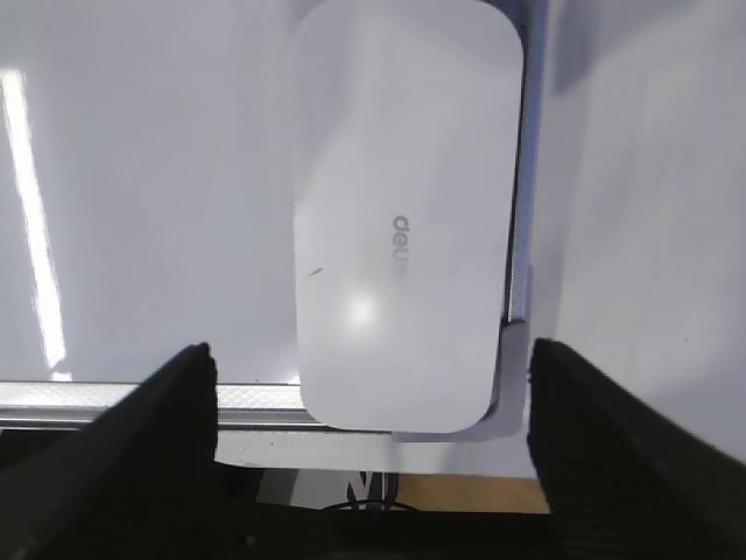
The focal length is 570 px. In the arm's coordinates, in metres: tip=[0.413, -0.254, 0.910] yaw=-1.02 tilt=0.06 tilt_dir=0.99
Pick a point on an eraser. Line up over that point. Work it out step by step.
Eraser: at (402, 223)
Going straight down, the gripper lands at: (371, 287)
Gap right in the image ≈ 0.008 m
Gap up in the image ≈ 0.019 m
Image right, in the arm's axes = (cos(yaw), sin(yaw)) = (cos(-1.02), sin(-1.02)) = (0.523, -0.852)
Image up, in the arm's axes = (-sin(yaw), cos(yaw)) = (0.852, 0.523)
Move = gap right * image right + gap up * image up = 0.008 * (0.523, -0.852) + 0.019 * (0.852, 0.523) = (0.020, 0.003) m
Goal = tip + move = (0.413, -0.254) + (0.020, 0.003) = (0.433, -0.251) m
Distance to move = sqrt(0.020^2 + 0.003^2) = 0.02022 m
Lined up already (within 0.02 m)? 0.02022 >= 0.02, so no
